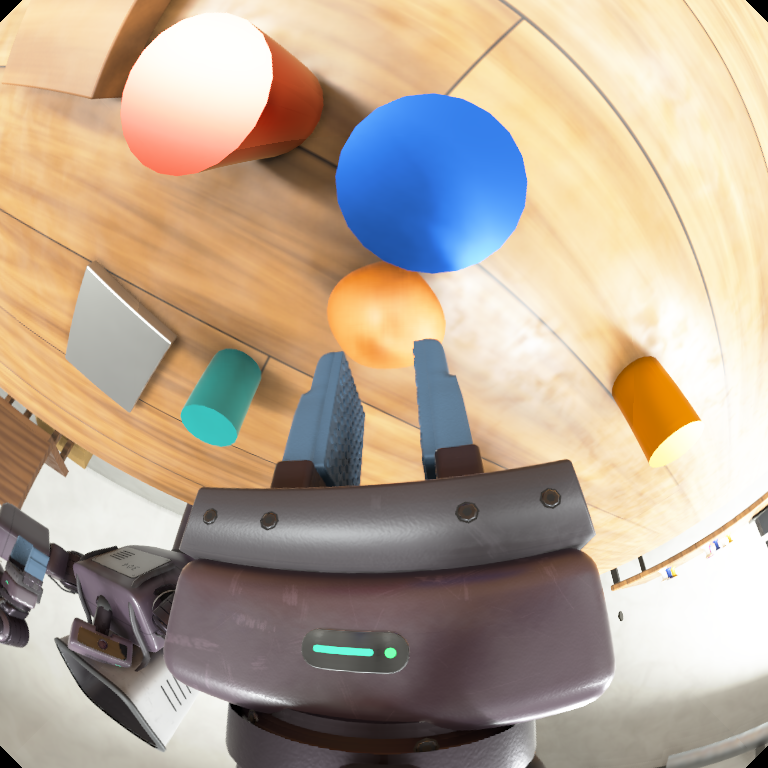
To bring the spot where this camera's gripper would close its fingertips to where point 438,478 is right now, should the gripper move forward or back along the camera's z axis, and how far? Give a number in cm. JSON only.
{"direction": "back", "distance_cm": 5.9}

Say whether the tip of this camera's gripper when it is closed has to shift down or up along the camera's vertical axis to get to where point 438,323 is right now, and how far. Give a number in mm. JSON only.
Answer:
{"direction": "up", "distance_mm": 29}

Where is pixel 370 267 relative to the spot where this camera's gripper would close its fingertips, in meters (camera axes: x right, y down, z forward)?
(-0.008, -0.056, 0.018)

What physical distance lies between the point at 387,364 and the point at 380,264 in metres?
0.051

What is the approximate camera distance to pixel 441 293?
0.632ft

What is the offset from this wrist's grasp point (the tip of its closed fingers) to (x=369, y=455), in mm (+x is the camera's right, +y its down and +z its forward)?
(-16, 72, 179)

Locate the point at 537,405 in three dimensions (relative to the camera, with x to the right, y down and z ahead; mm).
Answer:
(136, 19, 260)

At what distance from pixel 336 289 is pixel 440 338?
5.8 centimetres

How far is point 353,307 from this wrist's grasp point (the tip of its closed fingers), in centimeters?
4.0

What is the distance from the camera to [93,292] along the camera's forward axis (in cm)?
16.8

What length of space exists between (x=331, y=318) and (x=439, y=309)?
5.4cm

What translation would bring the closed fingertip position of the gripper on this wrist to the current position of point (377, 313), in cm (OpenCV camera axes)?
(-0.4, -3.1, 0.9)

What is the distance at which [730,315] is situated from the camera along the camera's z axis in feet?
0.576

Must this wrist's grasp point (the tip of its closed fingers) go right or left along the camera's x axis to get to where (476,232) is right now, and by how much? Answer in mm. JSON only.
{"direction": "right", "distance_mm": 29}

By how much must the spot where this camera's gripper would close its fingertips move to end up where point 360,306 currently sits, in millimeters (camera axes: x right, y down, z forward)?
(-12, -34, 11)

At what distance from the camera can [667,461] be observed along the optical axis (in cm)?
19.3

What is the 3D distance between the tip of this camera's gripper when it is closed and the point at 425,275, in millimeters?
87

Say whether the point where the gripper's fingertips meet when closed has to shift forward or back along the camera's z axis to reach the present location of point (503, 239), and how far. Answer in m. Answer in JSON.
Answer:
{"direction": "back", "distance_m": 0.039}

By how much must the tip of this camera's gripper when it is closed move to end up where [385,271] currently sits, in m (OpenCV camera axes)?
(0.000, -0.051, 0.011)

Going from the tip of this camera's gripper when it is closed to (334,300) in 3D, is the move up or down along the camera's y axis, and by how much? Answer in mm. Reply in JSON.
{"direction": "up", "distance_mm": 40}
